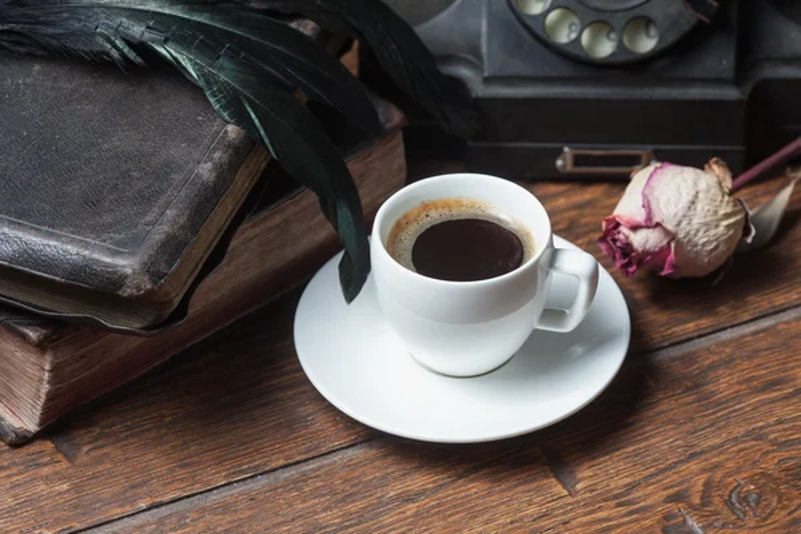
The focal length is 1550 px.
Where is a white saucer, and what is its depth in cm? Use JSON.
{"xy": [447, 401], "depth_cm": 54.9}
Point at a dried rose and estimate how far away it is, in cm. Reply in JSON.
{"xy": [676, 220], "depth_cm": 57.9}
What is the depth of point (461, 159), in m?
0.678
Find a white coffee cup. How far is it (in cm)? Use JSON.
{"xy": [478, 305], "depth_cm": 52.8}
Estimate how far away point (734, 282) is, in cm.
61.0
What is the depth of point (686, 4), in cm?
61.6
